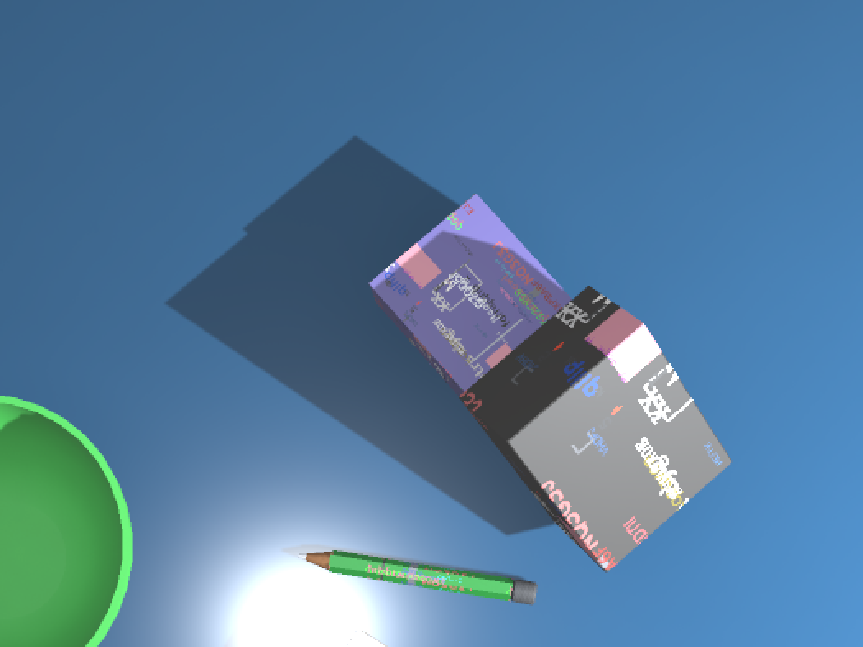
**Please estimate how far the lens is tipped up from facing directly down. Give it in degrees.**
13

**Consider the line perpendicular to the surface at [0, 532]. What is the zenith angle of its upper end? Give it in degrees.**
0

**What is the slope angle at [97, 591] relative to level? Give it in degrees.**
47

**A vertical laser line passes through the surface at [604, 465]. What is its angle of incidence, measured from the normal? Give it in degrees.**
44

